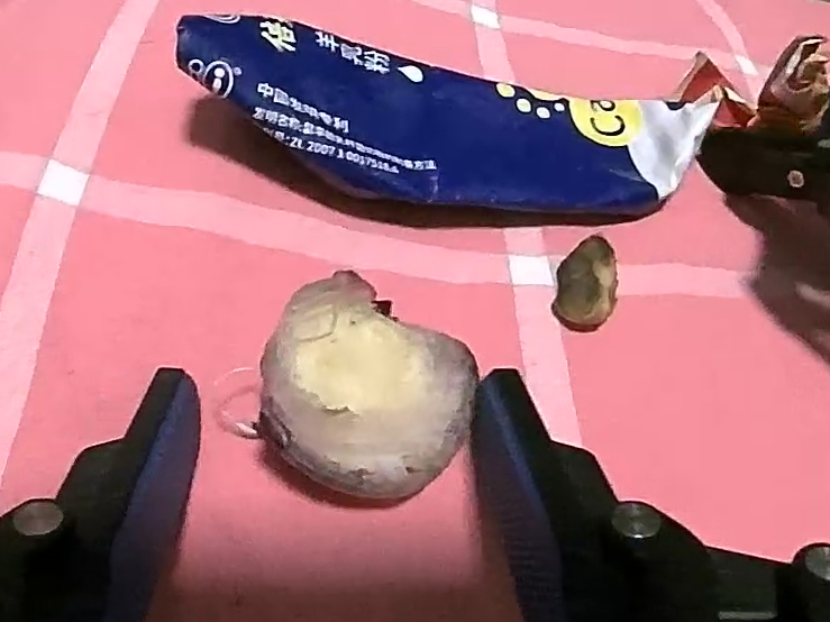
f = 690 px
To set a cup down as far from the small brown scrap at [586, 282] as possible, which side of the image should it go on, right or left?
left
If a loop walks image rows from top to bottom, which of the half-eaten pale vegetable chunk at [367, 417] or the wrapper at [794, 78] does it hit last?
the half-eaten pale vegetable chunk
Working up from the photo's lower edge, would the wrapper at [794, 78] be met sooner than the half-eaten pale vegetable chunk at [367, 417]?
no
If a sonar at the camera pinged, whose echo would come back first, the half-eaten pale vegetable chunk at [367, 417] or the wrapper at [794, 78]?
the half-eaten pale vegetable chunk
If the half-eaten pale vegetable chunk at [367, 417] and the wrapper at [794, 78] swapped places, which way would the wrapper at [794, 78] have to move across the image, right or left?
left
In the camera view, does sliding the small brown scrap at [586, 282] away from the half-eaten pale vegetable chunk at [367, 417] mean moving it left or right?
right
